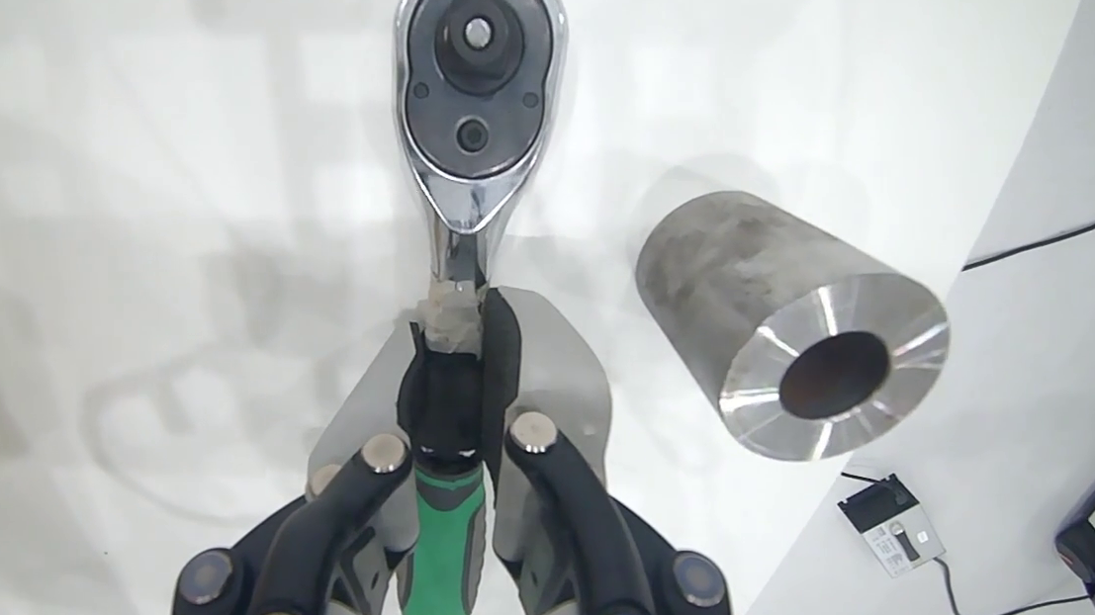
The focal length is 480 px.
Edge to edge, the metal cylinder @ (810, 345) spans four centimetres.
